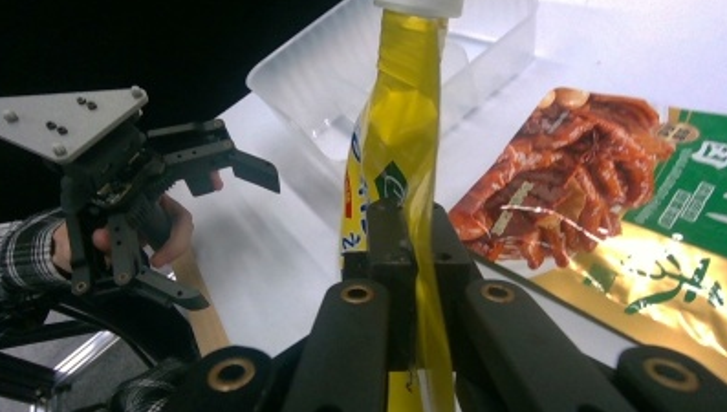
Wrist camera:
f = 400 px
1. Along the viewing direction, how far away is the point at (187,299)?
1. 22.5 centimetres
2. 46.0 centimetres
1
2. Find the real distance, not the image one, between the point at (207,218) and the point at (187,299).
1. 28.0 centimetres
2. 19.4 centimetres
2
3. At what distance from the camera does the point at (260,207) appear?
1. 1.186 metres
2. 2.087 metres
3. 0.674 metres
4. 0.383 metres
4
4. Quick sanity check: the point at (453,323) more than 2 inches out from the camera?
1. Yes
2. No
1
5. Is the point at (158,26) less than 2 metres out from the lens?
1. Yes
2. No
1
